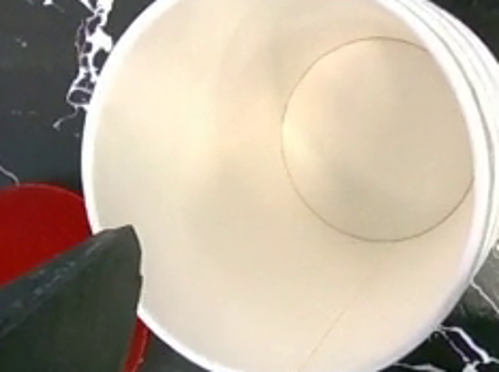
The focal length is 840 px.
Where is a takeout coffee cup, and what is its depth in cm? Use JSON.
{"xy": [305, 137], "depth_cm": 25.4}
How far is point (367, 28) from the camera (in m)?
0.236
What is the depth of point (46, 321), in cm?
10.6
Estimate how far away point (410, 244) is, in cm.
24.5
